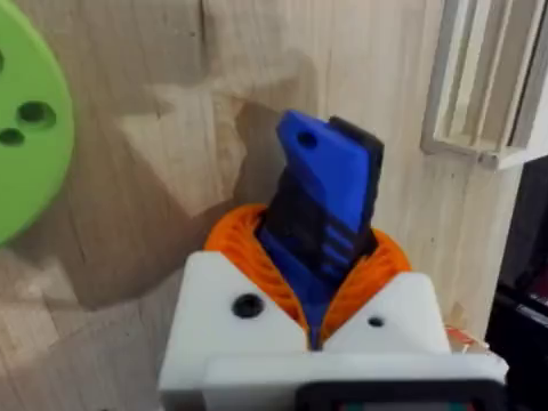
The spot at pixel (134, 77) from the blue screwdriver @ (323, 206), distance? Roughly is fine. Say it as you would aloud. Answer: Three inches
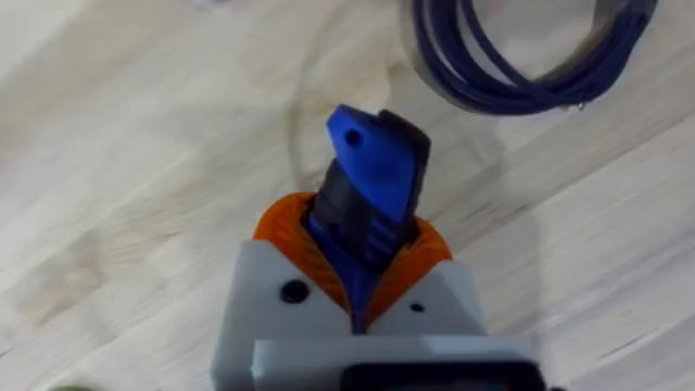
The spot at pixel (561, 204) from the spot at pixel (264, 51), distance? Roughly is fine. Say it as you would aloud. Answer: Ten inches
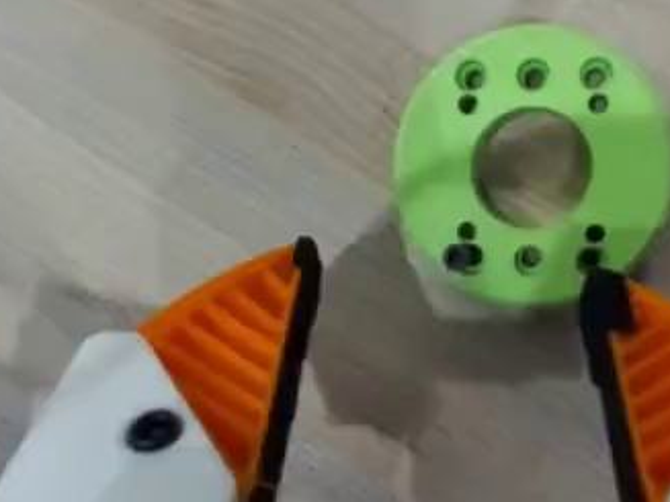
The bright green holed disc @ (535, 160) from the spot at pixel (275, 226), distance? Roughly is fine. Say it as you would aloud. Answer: Four inches
